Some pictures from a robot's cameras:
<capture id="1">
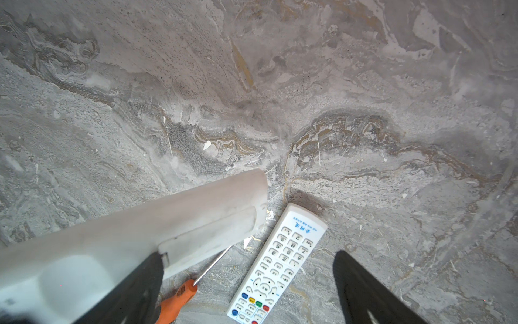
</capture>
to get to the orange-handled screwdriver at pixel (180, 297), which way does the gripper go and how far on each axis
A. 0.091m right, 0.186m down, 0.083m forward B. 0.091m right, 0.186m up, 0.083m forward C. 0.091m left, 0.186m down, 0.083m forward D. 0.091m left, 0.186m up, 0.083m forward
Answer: C.
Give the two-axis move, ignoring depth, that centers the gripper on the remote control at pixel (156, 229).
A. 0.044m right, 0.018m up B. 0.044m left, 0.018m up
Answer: B.
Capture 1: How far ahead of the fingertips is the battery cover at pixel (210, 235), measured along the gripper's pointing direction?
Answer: 0.015m.
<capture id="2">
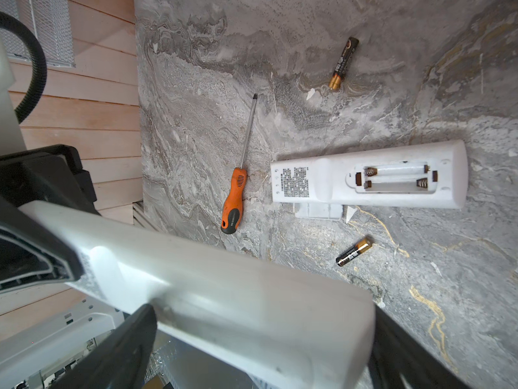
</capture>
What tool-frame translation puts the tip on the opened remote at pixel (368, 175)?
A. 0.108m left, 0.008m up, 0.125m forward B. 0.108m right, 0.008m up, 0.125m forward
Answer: B.
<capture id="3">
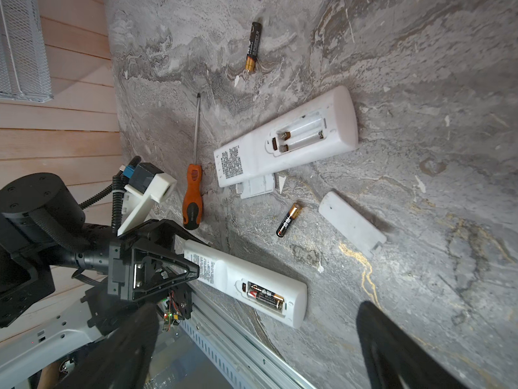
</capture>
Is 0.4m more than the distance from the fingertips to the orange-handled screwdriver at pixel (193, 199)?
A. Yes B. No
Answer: A.
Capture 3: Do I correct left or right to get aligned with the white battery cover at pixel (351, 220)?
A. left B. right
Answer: B.
